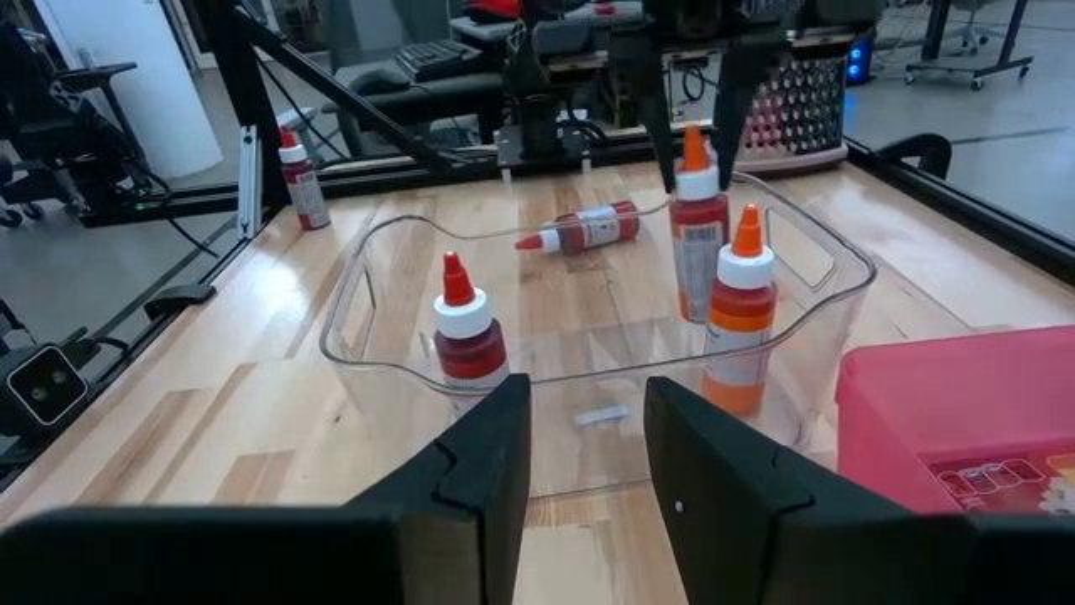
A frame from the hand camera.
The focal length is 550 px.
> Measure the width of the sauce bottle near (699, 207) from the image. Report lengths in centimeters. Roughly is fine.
3 cm.
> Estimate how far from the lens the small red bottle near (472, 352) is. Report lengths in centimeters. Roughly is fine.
26 cm.
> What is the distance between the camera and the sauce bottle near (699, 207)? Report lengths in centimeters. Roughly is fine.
31 cm.
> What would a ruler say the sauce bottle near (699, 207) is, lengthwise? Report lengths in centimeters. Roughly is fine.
12 cm.
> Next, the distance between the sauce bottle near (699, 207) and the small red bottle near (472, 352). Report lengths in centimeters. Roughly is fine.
16 cm.
